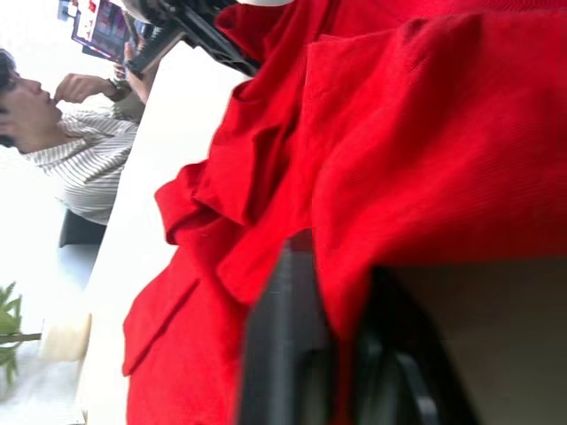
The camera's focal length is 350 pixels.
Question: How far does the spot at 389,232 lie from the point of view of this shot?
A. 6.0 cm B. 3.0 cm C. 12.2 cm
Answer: A

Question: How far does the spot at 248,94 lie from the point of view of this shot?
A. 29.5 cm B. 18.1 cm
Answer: B

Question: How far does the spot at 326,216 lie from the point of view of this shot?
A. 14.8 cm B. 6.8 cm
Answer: B

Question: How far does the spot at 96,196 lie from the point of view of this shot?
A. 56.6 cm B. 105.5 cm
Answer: B

